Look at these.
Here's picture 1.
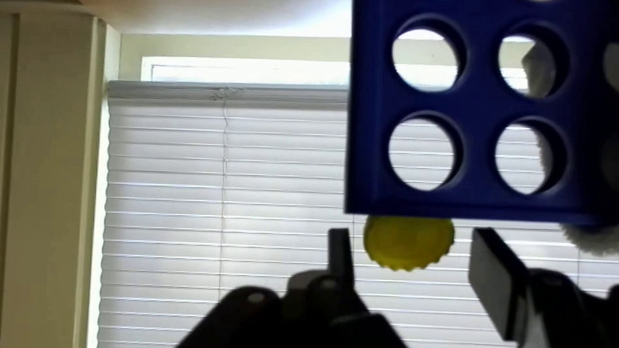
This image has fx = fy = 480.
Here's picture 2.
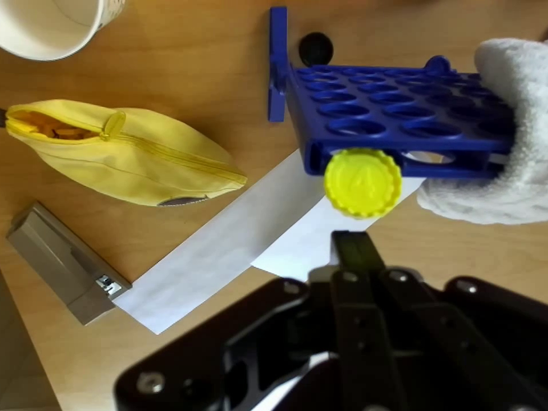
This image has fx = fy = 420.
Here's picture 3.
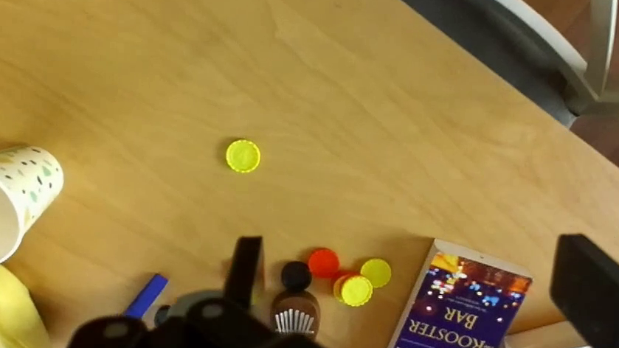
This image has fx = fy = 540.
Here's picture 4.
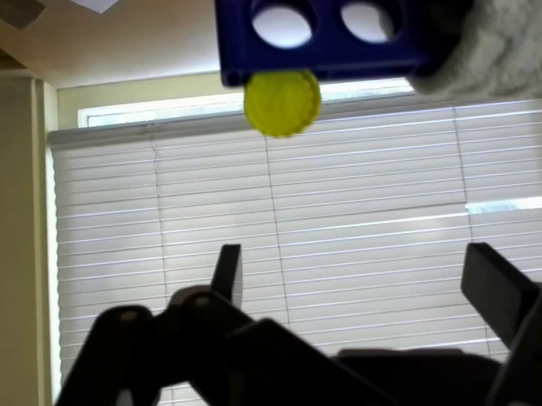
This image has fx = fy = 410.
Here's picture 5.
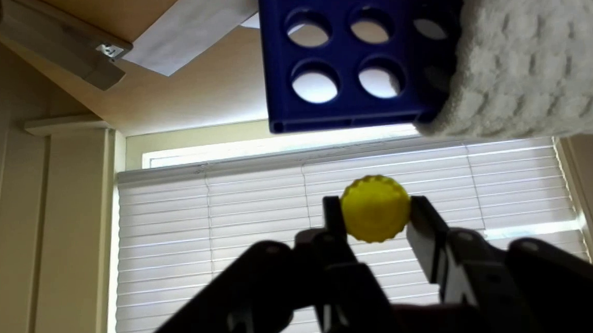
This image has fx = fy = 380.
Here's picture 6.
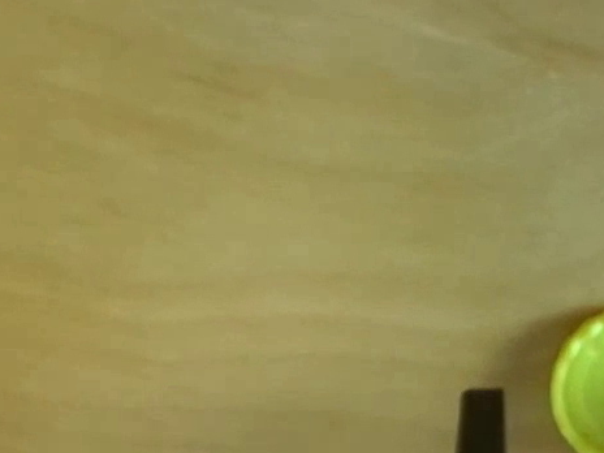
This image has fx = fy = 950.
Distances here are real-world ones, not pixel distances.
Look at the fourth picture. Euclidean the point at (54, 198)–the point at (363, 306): 562 mm
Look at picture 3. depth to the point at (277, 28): 484 mm
